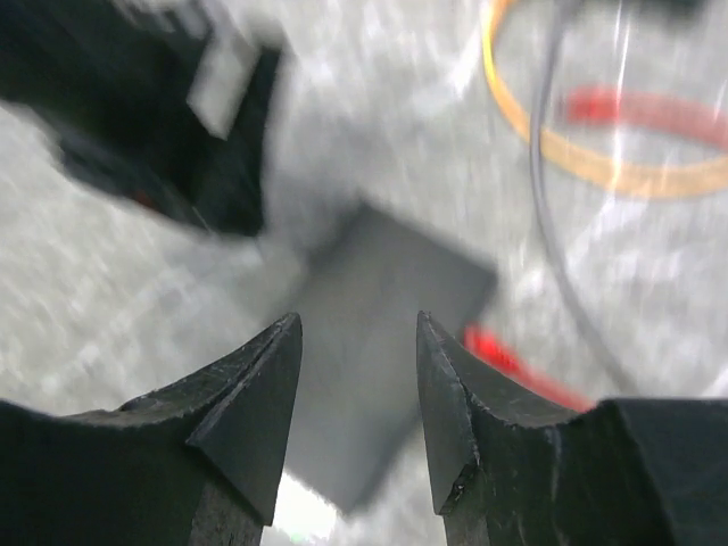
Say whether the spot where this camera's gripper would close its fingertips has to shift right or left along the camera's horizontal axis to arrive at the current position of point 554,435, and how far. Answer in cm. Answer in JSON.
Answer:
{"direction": "right", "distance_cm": 2.2}

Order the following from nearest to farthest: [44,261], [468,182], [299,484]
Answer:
1. [299,484]
2. [468,182]
3. [44,261]

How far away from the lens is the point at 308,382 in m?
0.276

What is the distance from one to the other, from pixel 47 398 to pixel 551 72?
1.383ft

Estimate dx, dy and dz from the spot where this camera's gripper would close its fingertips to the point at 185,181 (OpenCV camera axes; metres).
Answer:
(-0.080, -0.059, 0.054)

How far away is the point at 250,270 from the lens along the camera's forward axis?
30.7 centimetres

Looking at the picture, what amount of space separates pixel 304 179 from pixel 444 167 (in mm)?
101

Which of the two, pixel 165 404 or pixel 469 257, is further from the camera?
pixel 469 257

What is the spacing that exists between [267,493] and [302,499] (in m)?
0.169

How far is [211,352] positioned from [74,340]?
0.102 meters

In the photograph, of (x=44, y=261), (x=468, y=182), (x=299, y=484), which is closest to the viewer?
(x=299, y=484)

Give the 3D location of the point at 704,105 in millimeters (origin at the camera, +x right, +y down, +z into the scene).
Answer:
(230, -114, 306)

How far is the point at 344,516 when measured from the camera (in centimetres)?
24.8

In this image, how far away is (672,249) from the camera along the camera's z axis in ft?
0.902

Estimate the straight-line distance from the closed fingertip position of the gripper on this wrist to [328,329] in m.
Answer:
0.139

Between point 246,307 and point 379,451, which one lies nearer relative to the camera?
point 379,451

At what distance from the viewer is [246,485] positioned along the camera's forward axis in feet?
0.288

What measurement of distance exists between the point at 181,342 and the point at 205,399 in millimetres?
239

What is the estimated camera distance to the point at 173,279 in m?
0.313

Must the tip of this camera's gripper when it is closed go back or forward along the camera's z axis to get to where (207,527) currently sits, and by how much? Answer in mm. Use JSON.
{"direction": "back", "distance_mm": 75}

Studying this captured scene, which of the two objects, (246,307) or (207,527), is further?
(246,307)

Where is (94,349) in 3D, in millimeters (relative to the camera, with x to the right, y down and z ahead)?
(-189, 54, 302)

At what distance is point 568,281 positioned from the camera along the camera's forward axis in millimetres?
276

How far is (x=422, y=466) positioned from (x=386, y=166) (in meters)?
0.199

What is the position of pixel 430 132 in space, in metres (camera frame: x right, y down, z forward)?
(0.042, -0.101, 0.326)

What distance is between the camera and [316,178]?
12.81 inches

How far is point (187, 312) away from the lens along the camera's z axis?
0.993 feet
